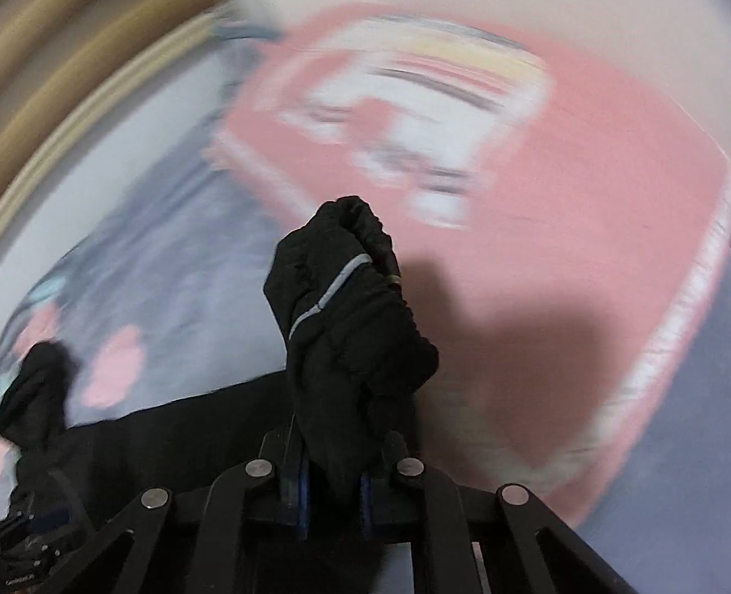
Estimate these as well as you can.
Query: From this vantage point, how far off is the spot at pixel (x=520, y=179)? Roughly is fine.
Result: Approx. 0.22 metres
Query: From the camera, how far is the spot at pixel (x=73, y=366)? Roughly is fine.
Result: Approx. 0.46 metres
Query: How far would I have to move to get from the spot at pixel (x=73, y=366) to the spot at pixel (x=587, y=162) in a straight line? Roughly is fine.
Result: Approx. 0.77 metres
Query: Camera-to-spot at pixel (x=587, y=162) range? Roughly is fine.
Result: Approx. 0.19 metres
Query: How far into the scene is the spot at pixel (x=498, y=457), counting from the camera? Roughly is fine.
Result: Approx. 0.20 metres
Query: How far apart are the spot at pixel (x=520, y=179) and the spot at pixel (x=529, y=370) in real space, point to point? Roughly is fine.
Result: Approx. 0.13 metres
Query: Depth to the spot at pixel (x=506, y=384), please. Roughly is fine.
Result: Approx. 0.20 metres
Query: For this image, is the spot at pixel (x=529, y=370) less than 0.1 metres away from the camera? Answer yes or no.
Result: No
